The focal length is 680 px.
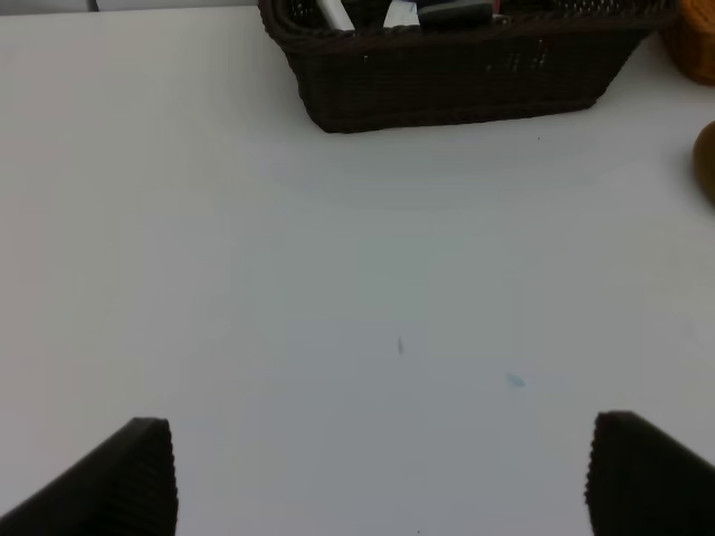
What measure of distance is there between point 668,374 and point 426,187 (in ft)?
0.582

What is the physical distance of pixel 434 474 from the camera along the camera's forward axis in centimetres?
31.1

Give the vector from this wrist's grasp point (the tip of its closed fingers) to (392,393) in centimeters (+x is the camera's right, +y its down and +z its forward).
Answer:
(1.1, 3.1, 21.4)

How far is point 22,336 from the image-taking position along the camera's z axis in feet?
1.176

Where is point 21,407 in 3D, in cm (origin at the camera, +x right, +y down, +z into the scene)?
(-16.6, 6.6, 33.3)

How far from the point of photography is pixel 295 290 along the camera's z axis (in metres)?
0.379

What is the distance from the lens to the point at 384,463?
1.031ft

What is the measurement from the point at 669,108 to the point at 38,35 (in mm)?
472

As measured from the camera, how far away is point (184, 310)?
370mm

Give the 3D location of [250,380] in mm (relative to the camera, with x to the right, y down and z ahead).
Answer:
(-57, 55, 343)

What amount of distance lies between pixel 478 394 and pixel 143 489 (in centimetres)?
24.9

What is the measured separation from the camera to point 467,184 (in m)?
0.430

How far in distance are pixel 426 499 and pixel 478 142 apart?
0.809ft

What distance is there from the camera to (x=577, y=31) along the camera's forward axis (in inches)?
14.81

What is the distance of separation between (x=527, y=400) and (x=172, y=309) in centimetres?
19.3

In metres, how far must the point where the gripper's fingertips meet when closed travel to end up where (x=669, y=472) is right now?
0.048

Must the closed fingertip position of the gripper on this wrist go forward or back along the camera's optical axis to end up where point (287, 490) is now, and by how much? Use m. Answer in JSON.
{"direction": "forward", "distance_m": 0.183}

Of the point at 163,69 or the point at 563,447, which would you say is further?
the point at 163,69

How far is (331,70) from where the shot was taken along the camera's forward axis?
1.299 ft

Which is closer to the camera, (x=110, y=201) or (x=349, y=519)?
(x=349, y=519)

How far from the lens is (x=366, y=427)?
0.326 m

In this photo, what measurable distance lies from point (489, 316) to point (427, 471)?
95mm

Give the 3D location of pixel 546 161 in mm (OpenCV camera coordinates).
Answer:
(119, -72, 443)

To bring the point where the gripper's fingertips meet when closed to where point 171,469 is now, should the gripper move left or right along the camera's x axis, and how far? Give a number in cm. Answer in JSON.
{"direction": "left", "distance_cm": 3.7}
